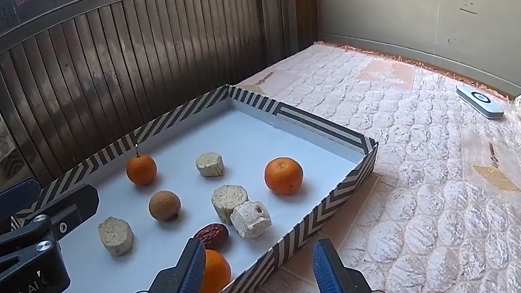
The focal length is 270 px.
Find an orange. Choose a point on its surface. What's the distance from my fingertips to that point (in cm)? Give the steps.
Where the fingertips would meet: at (256, 252), depth ~ 12.9 cm
Orange: at (283, 171), depth ~ 22.8 cm
Forward = object depth - fingertip depth = 22.8 - 12.9 = 9.9 cm
Right of the fingertips ~ 2.3 cm
Down from the fingertips ~ -4.1 cm
Distance = sqrt(forward**2 + right**2 + down**2) = sqrt(9.9**2 + 2.3**2 + (-4.1)**2) = 11.0 cm
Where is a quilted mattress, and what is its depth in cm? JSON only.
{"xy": [476, 217], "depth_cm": 19.4}
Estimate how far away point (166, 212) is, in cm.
22.2
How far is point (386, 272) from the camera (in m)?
0.18
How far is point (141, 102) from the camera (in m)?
0.44
